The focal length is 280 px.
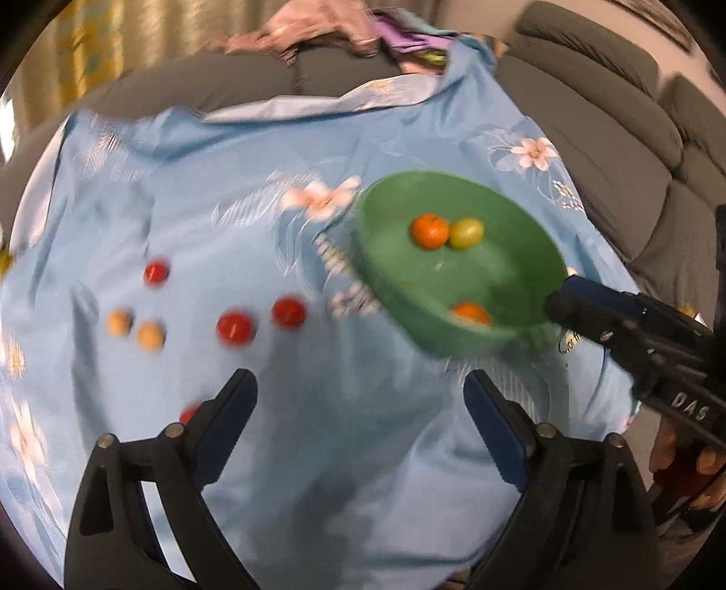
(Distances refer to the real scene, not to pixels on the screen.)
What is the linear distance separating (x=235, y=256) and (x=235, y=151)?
0.269m

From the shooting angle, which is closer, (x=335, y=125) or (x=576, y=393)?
(x=576, y=393)

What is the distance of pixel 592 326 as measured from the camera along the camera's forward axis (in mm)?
99

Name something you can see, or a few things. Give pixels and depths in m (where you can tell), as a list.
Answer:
- bowl [399, 213]: 0.293 m
- grey sofa [613, 136]

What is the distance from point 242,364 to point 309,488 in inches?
4.33

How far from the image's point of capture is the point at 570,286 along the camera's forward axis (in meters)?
0.141

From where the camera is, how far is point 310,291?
0.255m

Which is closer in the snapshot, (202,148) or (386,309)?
(386,309)

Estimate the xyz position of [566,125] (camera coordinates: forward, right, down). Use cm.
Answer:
(48.1, 53.6, -45.2)

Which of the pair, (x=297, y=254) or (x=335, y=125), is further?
(x=335, y=125)

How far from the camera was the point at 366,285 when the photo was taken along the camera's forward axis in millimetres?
225

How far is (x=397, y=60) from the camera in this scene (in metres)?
0.512

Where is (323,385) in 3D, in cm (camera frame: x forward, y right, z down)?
(20.5, -3.1, 6.8)

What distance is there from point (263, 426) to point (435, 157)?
52.2 centimetres

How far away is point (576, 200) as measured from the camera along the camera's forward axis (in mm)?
438

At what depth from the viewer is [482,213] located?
29.8cm

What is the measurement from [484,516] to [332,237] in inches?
11.15

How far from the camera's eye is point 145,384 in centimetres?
17.6
